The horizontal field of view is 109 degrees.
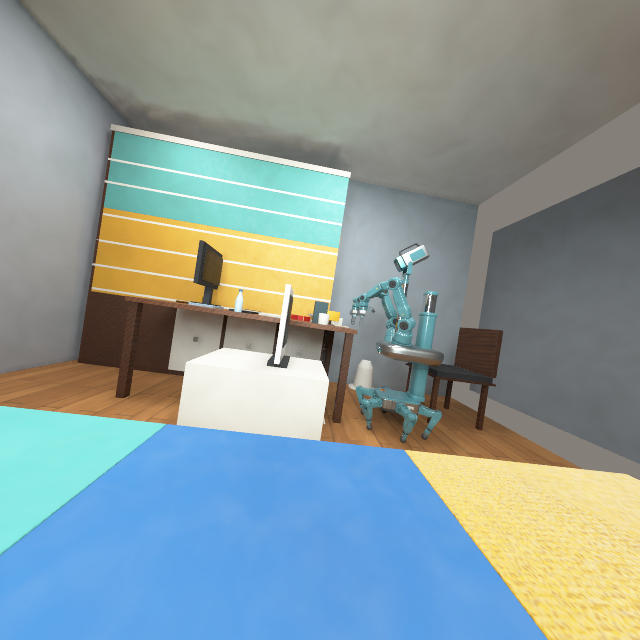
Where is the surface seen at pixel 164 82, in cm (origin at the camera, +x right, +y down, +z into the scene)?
(-139.1, -212.5, 200.8)

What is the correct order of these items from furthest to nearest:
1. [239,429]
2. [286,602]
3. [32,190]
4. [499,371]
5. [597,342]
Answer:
[499,371] > [597,342] > [32,190] > [239,429] > [286,602]

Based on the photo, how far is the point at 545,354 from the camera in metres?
2.72

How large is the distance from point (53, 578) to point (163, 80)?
318.2cm

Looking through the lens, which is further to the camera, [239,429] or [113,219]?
[113,219]

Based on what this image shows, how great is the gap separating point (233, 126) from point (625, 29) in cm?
290.6

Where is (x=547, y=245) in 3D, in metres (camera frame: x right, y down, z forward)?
(2.924, -0.958, 2.885)

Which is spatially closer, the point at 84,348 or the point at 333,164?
the point at 84,348

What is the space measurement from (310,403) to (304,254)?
1694 mm

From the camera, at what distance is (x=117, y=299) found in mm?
2299

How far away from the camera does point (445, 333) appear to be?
3.10 metres

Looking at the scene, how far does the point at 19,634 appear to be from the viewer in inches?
5.04

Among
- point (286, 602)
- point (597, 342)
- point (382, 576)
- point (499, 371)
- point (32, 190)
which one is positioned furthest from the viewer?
point (499, 371)

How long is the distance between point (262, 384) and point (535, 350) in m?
3.45

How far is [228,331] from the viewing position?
2380 mm

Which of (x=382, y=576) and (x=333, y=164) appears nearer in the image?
(x=382, y=576)

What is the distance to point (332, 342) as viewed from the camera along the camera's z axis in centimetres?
284.1

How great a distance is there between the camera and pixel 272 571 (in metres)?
0.18

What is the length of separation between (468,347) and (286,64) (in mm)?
3006

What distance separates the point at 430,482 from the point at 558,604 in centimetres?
13.7

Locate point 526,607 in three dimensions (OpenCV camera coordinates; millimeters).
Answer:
(165, 230, 179)

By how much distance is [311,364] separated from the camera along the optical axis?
5.134 ft

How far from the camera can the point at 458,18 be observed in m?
1.33
